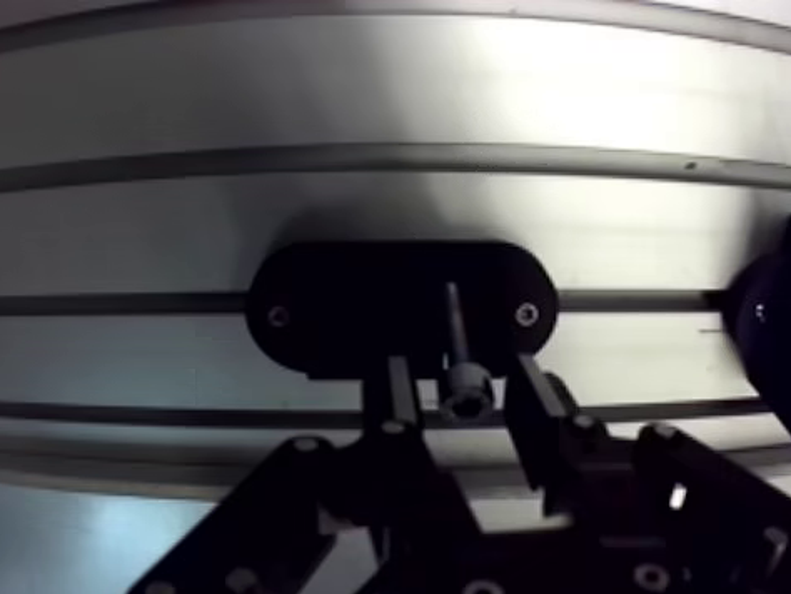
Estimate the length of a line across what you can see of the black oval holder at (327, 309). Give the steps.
Actual size: about 10.4 cm
Edge pixels: (244, 310), (558, 310)
Apparent size = 558 - 244 = 314 px
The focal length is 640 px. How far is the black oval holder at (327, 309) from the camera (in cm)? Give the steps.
Depth = focal length * actual size / apparent size = 640 * 10.4 / 314 = 21.2 cm
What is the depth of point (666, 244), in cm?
20.3
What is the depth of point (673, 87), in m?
0.18
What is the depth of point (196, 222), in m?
0.21
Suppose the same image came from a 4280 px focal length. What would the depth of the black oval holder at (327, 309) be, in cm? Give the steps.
Depth = focal length * actual size / apparent size = 4280 * 10.4 / 314 = 141.8 cm
